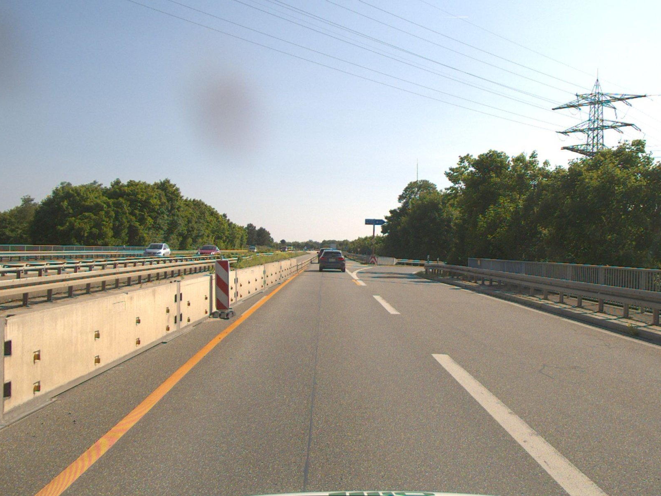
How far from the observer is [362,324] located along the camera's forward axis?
13.3 m

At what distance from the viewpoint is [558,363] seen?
8.89 m

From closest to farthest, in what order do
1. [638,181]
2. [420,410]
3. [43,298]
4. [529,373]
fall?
[420,410]
[529,373]
[43,298]
[638,181]

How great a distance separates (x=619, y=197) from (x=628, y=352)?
631 inches

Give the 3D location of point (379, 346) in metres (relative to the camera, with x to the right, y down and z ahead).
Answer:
(0.77, 1.48, 10.44)

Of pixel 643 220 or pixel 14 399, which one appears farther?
pixel 643 220

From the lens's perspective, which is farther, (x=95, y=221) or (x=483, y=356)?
(x=95, y=221)

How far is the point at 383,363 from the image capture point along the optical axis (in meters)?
8.85

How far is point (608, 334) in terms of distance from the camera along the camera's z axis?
39.8 feet

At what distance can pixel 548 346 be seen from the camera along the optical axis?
1057 cm

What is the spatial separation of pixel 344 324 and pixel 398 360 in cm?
419

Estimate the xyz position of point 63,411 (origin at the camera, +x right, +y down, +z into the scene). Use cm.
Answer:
(-248, 144, 626)

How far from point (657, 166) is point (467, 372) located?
69.3ft

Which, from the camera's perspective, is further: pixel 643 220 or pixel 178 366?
pixel 643 220

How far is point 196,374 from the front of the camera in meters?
8.09

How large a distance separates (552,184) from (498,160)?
13854 millimetres

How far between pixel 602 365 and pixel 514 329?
3931mm

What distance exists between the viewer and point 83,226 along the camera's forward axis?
7096cm

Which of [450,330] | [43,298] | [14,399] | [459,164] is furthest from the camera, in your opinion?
[459,164]

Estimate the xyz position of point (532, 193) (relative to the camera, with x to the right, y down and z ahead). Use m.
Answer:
(10.93, -2.83, 35.79)

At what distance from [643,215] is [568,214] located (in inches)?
106

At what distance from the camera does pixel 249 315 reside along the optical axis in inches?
583

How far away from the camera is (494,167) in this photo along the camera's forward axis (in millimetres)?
42707
